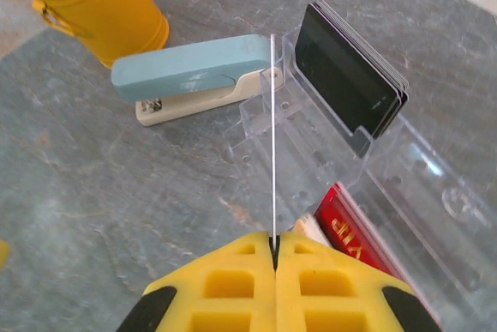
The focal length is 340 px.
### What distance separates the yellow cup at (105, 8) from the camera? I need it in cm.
31.4 centimetres

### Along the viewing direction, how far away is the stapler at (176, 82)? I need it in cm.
29.4 centimetres

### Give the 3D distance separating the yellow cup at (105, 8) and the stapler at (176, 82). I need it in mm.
106 millimetres

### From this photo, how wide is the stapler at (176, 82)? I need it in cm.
6.5 centimetres

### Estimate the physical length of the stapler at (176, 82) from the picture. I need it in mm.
134 millimetres

